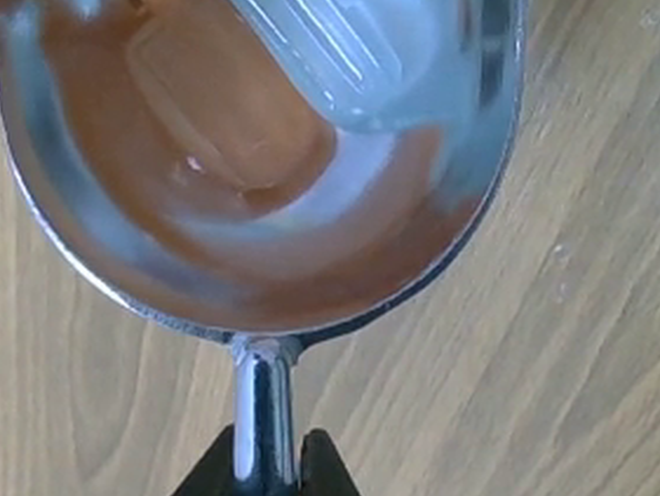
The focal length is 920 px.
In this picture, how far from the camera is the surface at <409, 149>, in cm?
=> 10.6cm from the camera.
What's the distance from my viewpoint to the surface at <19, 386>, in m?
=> The surface at <19, 386> sits about 0.323m away.
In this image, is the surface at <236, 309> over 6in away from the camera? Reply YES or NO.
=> NO
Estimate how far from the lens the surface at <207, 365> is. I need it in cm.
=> The camera is 28.4cm from the surface at <207, 365>.
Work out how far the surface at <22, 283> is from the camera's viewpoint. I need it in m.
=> Maybe 0.292m.
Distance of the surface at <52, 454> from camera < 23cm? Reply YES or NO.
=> NO
